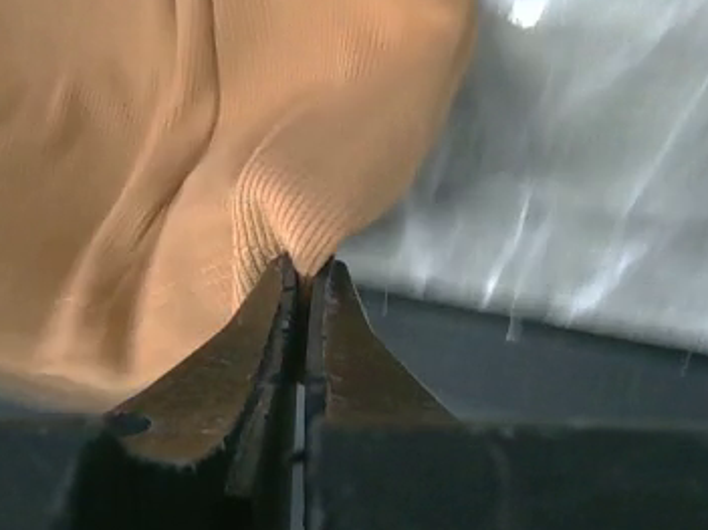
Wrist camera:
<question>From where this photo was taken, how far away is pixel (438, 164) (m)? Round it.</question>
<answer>approximately 0.20 m</answer>
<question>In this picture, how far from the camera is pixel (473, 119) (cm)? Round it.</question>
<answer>approximately 19 cm</answer>
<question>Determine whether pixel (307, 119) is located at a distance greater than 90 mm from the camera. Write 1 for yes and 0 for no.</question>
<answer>1</answer>
